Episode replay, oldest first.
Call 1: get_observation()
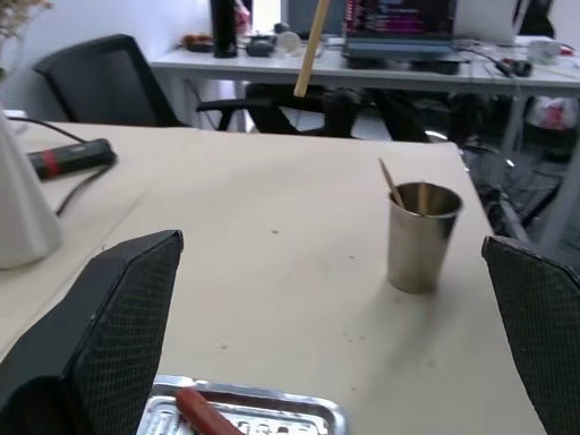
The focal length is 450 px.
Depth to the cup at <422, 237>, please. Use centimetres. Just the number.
36.0
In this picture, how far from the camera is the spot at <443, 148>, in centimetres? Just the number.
68.7
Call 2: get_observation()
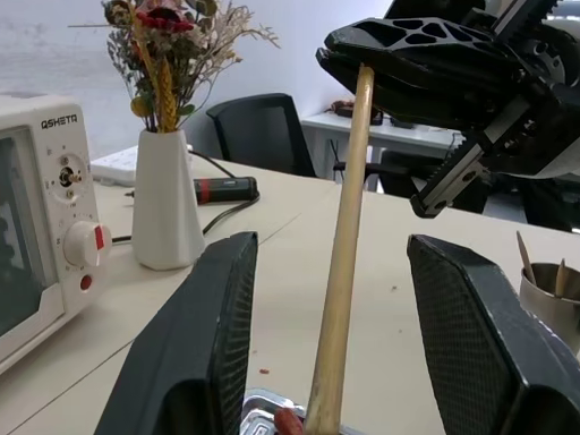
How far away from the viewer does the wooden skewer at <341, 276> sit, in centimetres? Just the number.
9.4
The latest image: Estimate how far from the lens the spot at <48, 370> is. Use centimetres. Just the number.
33.8
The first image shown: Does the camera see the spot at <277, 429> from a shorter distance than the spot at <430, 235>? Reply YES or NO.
YES.
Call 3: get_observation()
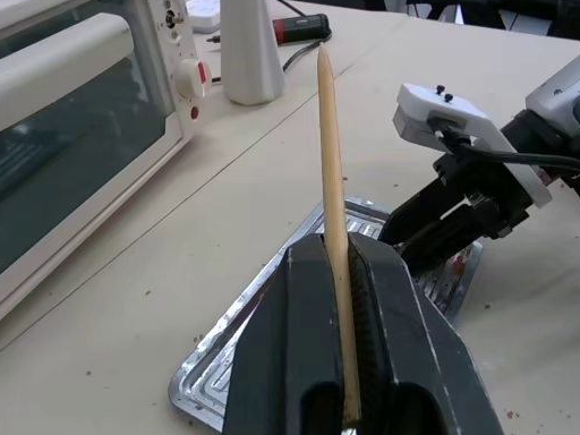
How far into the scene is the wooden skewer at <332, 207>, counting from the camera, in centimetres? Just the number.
9.7
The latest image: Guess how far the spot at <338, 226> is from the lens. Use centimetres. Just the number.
9.3
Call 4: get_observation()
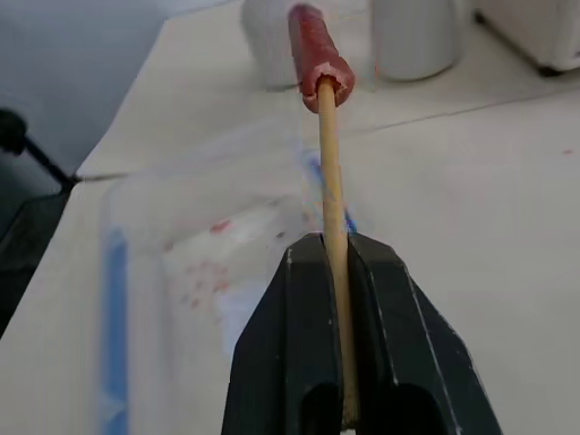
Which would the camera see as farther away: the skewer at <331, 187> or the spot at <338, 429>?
skewer at <331, 187>
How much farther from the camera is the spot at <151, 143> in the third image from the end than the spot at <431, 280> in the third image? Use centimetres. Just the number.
14.5
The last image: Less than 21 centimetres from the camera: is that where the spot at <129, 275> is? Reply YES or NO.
NO.
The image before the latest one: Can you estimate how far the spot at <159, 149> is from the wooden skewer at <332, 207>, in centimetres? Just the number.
34.1
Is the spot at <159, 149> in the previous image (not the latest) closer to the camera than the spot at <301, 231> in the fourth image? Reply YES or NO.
NO.
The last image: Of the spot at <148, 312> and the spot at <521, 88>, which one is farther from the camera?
spot at <521, 88>
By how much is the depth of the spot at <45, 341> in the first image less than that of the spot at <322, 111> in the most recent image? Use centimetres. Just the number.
5.4
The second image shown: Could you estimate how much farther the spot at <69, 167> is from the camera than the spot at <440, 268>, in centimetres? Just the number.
24.0
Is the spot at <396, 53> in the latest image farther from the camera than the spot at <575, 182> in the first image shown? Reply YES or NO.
NO.
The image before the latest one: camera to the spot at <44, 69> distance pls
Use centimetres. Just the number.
24.8
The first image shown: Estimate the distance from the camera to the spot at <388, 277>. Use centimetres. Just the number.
39.8
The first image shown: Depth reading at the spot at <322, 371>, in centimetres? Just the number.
31.0
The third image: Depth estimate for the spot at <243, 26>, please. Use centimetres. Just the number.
50.6
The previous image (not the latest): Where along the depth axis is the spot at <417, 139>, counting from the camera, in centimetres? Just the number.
27.2
